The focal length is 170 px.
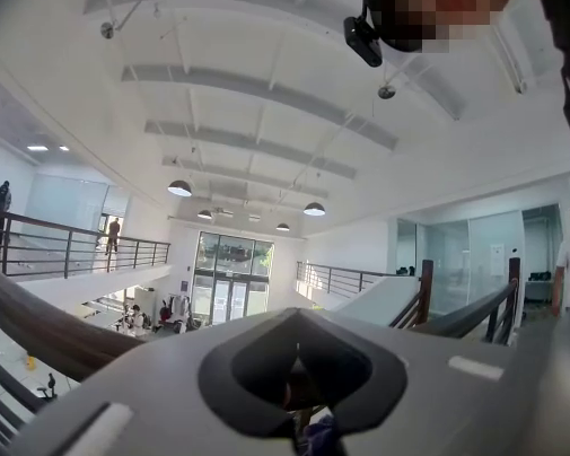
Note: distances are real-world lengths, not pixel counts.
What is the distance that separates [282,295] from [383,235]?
197.91 inches

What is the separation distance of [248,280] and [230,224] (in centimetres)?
242.5

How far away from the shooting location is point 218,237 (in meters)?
6.772

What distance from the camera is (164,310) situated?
5.503m

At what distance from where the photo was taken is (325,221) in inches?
207.49

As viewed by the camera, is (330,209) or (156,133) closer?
(156,133)

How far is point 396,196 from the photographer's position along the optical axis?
2.752 metres

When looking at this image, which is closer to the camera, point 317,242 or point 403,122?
point 403,122

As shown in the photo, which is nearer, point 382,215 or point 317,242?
point 382,215

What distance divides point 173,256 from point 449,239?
28.611 ft

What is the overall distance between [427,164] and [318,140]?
6.834 feet

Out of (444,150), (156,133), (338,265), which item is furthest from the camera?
(338,265)

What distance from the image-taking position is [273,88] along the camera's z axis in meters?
2.212

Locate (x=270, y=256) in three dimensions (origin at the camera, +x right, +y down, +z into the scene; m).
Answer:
(-0.629, 1.221, 7.192)

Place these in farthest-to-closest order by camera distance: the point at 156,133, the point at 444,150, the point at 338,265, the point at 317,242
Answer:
the point at 317,242 > the point at 338,265 > the point at 156,133 > the point at 444,150

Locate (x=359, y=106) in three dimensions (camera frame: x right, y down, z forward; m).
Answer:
(1.166, -1.967, 2.259)

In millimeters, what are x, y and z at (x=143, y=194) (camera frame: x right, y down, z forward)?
(-3717, -867, 3818)

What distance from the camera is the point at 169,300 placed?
5.653 metres

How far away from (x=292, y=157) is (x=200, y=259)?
17.534 feet

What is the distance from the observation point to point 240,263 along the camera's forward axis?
22.597ft

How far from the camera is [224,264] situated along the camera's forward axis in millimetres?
6716

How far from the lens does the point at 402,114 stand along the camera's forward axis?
2.139 metres

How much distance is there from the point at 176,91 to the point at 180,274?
6013mm
